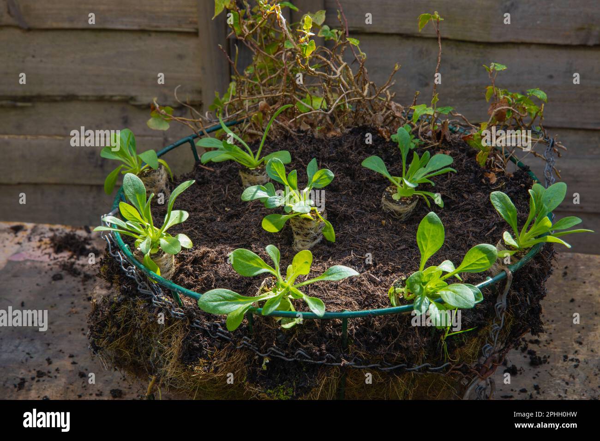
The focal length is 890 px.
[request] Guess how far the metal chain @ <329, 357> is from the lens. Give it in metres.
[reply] about 0.717 metres
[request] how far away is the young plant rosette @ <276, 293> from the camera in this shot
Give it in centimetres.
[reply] about 72.9 centimetres
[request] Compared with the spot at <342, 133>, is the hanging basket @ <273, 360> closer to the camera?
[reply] yes
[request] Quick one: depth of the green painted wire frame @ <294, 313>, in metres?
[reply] about 0.691 metres
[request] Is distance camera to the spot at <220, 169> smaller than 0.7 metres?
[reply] no
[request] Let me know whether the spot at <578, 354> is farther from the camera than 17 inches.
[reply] yes
